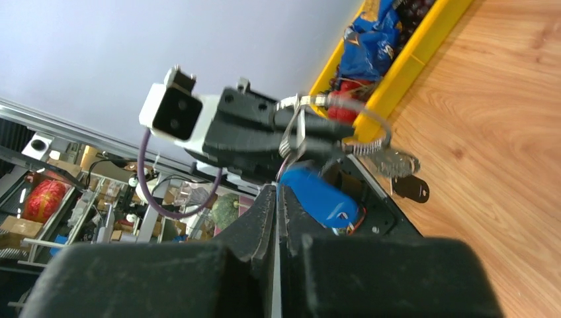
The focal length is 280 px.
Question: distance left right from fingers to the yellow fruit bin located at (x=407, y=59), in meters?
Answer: right 0.224 meters

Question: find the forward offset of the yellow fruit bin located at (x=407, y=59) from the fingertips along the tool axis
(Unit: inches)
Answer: 13.8 inches

